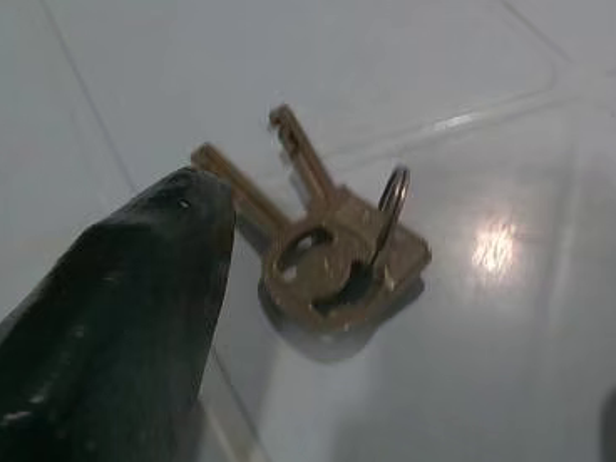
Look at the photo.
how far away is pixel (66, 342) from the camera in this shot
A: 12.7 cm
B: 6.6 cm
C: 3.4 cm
B: 6.6 cm
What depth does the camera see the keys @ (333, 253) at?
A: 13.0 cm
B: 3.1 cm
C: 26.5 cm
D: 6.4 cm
A: 13.0 cm
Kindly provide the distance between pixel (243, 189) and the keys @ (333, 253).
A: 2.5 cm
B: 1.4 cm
A: 2.5 cm
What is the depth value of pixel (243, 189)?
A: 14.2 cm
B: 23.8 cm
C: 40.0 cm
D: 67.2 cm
A: 14.2 cm
